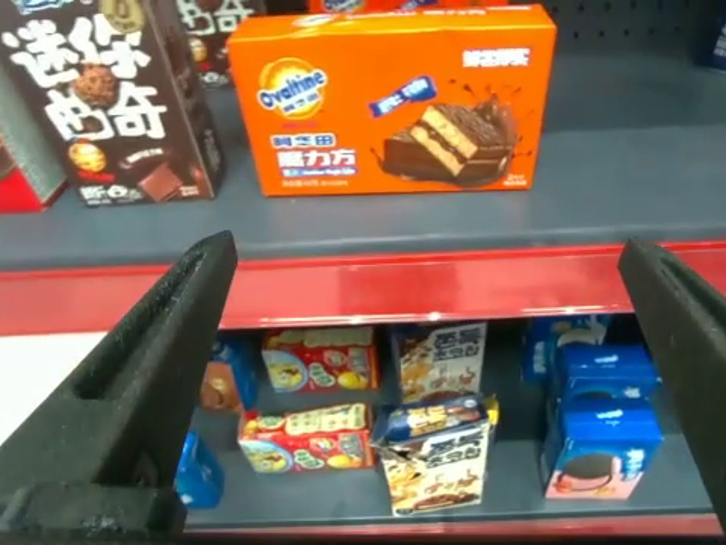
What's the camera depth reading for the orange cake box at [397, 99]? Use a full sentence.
The z-distance from the camera to the orange cake box at [397, 99] is 0.282 m.
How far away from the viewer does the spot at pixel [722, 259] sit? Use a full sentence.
The spot at pixel [722, 259] lies at roughly 0.277 m from the camera.
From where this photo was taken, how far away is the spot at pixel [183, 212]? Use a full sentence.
The spot at pixel [183, 212] is at a depth of 0.329 m.
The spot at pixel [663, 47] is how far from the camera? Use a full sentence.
The spot at pixel [663, 47] sits 0.482 m from the camera.
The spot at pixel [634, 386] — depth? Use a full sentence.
The depth of the spot at pixel [634, 386] is 0.536 m.
